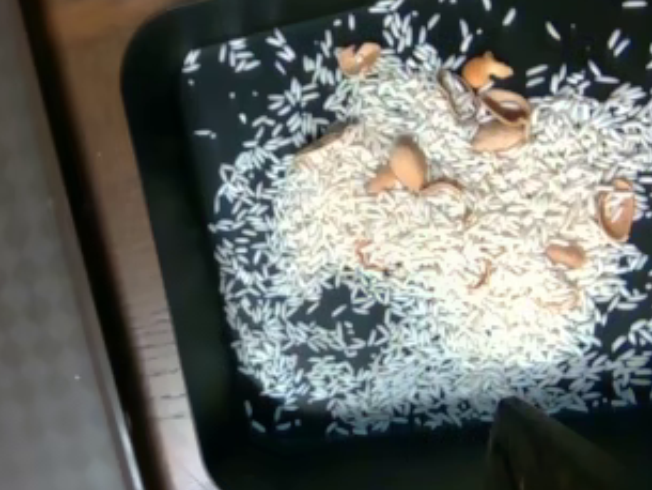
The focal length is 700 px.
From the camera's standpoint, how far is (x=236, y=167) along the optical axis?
0.277 metres

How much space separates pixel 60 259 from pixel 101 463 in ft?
0.306

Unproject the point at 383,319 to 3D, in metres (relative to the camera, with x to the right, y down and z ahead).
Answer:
(0.021, 0.029, 0.282)

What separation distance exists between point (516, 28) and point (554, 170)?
5.3cm

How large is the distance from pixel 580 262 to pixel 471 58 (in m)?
0.084

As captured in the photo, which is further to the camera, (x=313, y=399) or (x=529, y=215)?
(x=313, y=399)

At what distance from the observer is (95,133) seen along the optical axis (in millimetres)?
281

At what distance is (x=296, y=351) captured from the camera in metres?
0.288

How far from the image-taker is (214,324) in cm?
28.5

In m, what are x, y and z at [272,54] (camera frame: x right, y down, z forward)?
(-0.021, -0.074, 0.268)

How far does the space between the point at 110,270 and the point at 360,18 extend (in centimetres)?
14.6

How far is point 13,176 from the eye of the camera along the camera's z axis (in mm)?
284

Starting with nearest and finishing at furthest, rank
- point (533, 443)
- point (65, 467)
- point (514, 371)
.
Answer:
1. point (533, 443)
2. point (514, 371)
3. point (65, 467)

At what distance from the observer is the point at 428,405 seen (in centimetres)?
28.7

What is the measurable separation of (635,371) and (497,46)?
0.129 meters

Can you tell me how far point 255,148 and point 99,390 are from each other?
127 millimetres

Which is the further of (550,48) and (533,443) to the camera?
(550,48)

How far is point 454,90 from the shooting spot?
265 mm

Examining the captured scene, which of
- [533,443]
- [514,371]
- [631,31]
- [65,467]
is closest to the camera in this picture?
[533,443]

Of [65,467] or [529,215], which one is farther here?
[65,467]

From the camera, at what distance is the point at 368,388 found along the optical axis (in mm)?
288

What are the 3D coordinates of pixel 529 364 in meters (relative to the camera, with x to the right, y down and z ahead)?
(0.075, 0.045, 0.280)

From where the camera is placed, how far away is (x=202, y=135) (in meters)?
0.275
